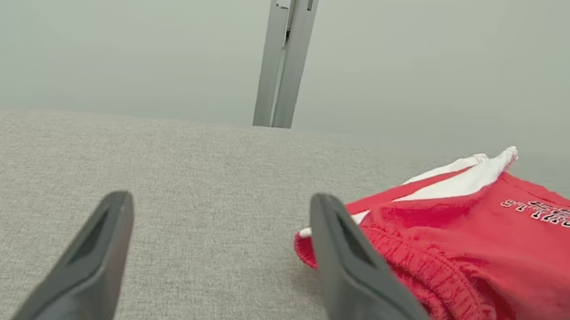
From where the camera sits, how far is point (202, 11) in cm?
76.8

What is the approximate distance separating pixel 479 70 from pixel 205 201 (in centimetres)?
72.5

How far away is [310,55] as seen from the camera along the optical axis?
0.84 m

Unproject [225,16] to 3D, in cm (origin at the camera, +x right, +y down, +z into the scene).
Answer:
(-10.4, -25.0, 78.0)

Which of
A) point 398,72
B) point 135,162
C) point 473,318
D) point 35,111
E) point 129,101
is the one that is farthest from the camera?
point 398,72

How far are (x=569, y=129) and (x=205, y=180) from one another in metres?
0.90

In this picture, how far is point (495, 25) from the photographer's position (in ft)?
2.88

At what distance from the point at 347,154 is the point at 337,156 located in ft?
0.05

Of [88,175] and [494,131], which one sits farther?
[494,131]

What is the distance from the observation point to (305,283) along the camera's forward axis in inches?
11.82

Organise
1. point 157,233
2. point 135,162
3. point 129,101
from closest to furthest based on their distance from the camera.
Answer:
point 157,233, point 135,162, point 129,101

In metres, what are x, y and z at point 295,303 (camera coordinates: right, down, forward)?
(0.006, 0.091, 0.284)

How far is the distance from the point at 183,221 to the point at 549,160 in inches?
19.14

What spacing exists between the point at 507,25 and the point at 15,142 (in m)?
0.84

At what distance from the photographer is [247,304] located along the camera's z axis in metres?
0.28

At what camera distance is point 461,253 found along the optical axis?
10.50 inches

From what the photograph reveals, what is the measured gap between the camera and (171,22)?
0.77 m

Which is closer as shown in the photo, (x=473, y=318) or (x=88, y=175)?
(x=473, y=318)

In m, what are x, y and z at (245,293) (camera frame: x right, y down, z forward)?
(-0.025, 0.086, 0.283)

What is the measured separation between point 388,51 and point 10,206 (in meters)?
0.72

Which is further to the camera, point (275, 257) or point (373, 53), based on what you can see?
point (373, 53)

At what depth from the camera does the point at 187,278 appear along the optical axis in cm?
28.2

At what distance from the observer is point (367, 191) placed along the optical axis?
42.4 centimetres
